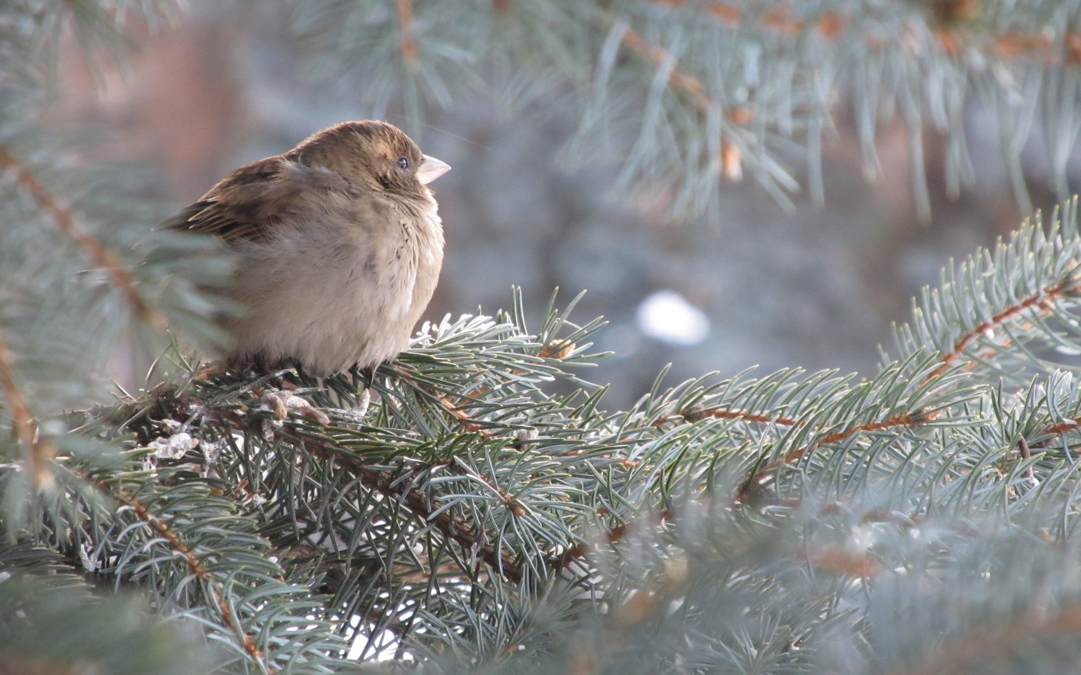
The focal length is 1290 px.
how wide would u say the sparrow is
Use cm. Roughly is fine. Don't use digits.
eight centimetres
Not the pixel distance, the real one: how far is the brown twig at [419, 508] from the sparrow at [326, 247]? Use cm. Roughly is fine. Don't use digits.
fourteen centimetres
